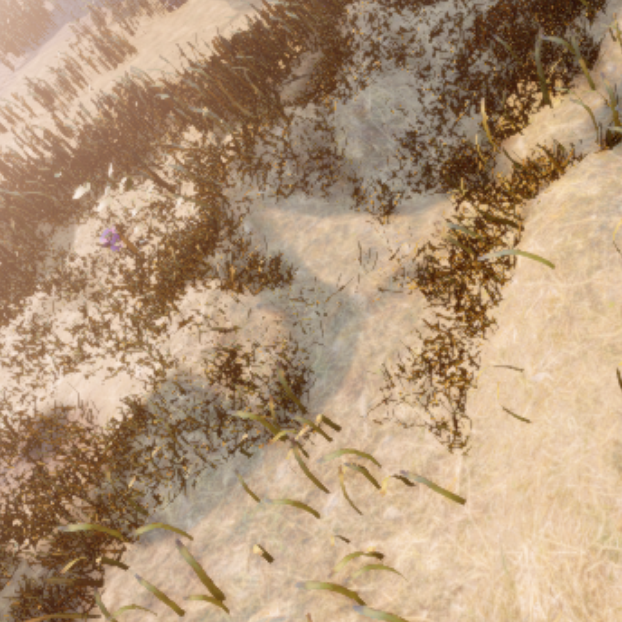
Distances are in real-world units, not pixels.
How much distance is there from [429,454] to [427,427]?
1.15ft

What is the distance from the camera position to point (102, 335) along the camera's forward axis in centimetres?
1240

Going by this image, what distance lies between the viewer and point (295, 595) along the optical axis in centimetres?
775

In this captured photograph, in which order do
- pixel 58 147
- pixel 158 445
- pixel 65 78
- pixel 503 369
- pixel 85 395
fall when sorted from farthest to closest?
pixel 65 78, pixel 58 147, pixel 85 395, pixel 158 445, pixel 503 369

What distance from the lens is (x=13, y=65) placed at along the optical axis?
26.5 metres

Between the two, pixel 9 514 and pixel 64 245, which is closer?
pixel 9 514

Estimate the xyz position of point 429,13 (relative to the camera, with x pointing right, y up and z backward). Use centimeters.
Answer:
(252, 641, -1140)

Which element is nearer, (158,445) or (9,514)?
(158,445)

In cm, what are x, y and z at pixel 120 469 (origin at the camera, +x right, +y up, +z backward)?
(-254, -210, -921)

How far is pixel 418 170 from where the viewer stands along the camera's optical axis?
33.2 feet

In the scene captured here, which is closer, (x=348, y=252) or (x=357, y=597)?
(x=357, y=597)

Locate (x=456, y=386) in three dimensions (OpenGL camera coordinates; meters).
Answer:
(1.91, -0.94, -7.50)

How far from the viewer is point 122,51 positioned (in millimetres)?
21010

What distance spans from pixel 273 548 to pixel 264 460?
47.7 inches

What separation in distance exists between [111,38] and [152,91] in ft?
15.9

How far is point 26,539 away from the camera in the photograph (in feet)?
33.7

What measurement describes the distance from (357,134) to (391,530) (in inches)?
273

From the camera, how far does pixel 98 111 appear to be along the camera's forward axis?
18.1 m

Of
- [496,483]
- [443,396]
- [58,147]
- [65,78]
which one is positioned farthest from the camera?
[65,78]

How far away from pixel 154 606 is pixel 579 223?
716cm

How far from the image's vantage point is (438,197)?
397 inches

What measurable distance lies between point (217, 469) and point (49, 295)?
744 centimetres

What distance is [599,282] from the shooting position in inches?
255
